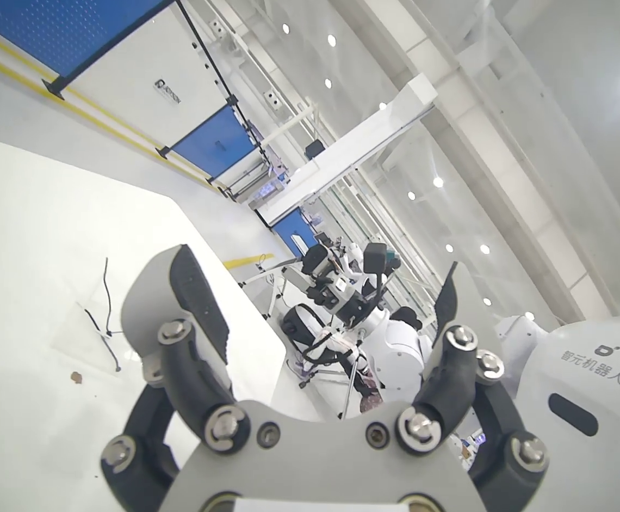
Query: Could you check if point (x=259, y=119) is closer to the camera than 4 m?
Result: No.
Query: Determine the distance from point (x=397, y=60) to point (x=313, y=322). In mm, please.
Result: Around 4001 mm.
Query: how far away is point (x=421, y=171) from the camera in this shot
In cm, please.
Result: 486.7 cm or so.
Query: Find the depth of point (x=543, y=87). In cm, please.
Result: Approximately 238.0 cm.
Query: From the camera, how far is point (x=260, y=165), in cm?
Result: 504.2 cm.
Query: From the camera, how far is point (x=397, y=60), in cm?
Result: The depth is 373.0 cm.
